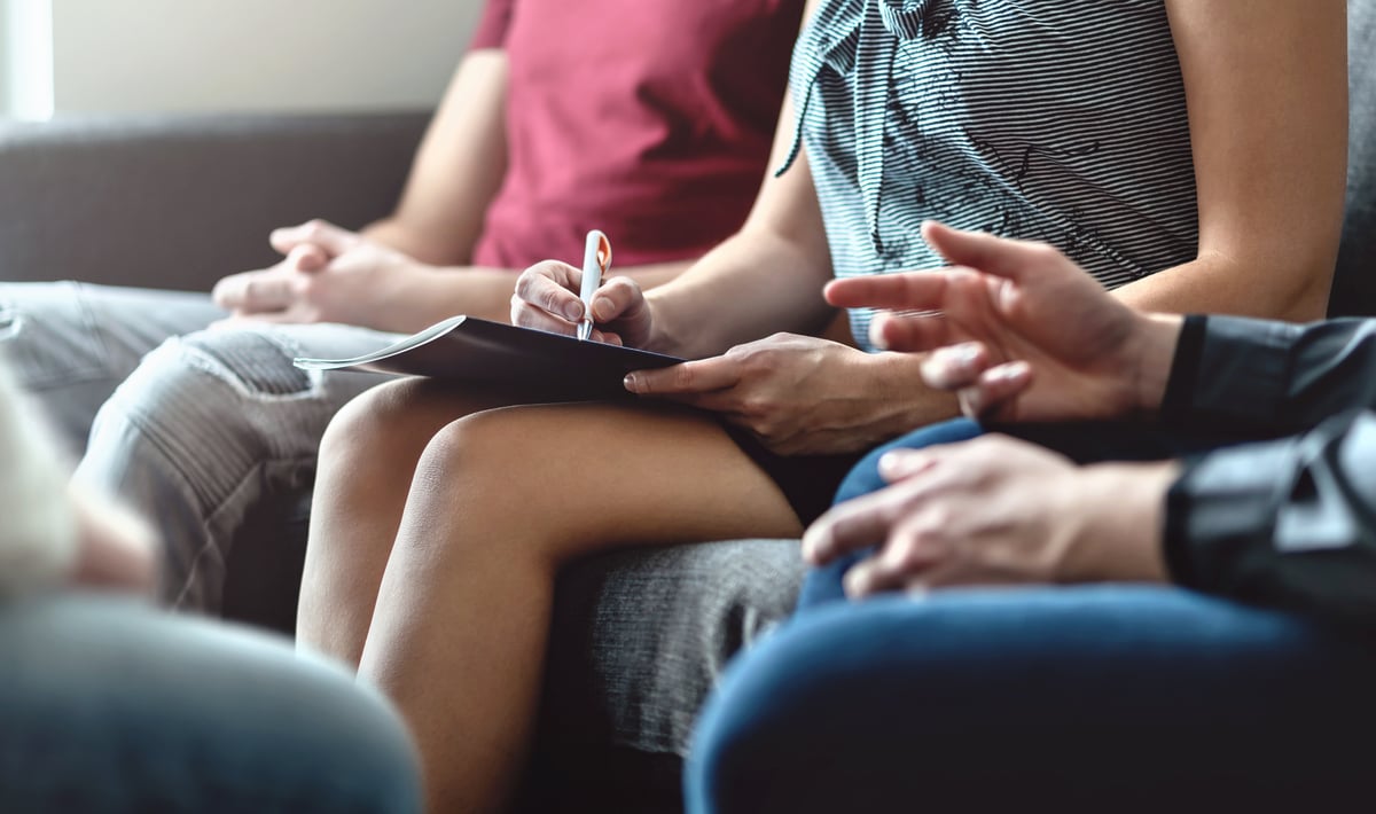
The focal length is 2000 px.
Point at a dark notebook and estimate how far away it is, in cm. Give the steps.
Position in the image: (505, 358)
Edges: (296, 360), (681, 360)
Span in pixels = 681 - 296 = 385 px
Physical span: about 24.2 cm
Depth = focal length * physical span / span in pixels = 2000 * 24.2 / 385 = 125.7 cm
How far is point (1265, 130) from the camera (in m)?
1.229
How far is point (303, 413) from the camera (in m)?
1.511
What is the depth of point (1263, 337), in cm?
108.5
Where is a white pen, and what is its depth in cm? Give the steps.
Position in the image: (592, 276)
Edges: (580, 339), (599, 232)
Span in pixels = sqrt((599 - 580)^2 + (339 - 232)^2) = 109 px
Physical span: about 7.7 cm
Depth = focal length * physical span / span in pixels = 2000 * 7.7 / 109 = 141.3 cm
